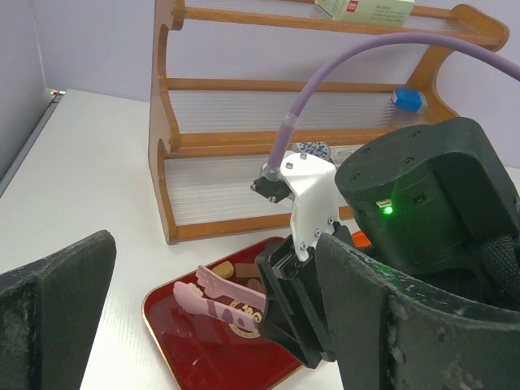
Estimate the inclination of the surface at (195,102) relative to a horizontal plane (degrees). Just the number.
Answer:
4
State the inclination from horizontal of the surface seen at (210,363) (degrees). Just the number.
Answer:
1
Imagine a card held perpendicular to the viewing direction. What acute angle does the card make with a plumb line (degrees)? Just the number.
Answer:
45
